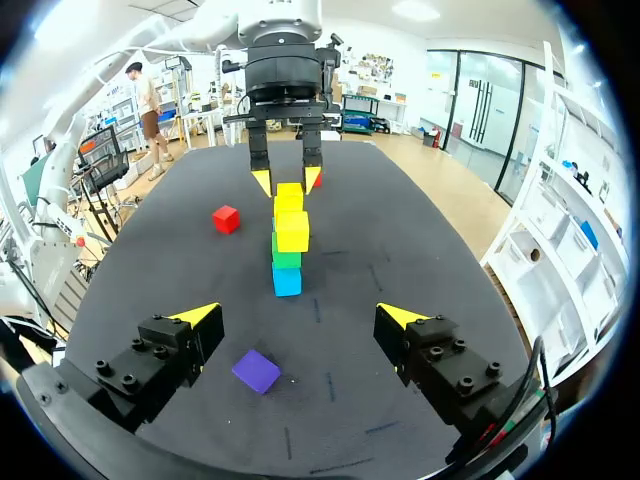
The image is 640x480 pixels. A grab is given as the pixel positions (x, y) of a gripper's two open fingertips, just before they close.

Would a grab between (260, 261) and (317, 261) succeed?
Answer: No

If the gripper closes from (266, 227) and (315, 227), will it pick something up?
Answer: Yes

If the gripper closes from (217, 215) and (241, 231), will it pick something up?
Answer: Yes

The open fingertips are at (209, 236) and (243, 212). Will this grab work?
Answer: Yes

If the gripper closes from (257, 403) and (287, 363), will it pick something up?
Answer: Yes

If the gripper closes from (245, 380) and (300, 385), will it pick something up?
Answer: No

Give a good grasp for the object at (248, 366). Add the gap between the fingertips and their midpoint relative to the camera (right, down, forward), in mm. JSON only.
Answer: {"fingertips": [[238, 357], [284, 392]], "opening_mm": 56, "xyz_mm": [-44, 133, 162]}

